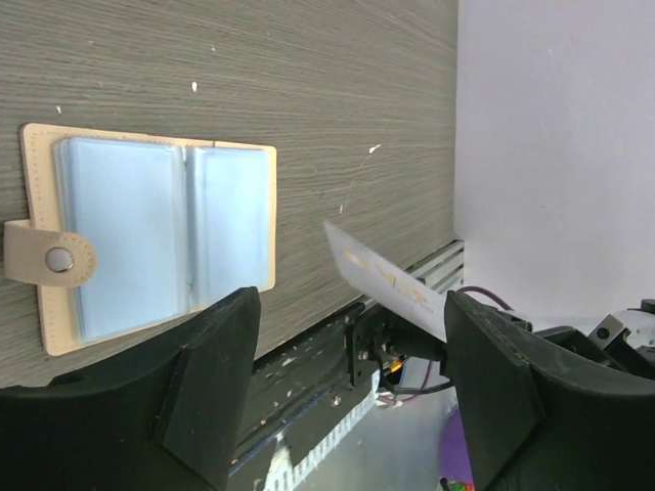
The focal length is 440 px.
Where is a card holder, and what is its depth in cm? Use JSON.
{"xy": [155, 205], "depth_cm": 23.3}
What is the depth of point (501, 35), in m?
0.665
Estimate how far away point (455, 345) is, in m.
0.134
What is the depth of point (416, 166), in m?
0.566
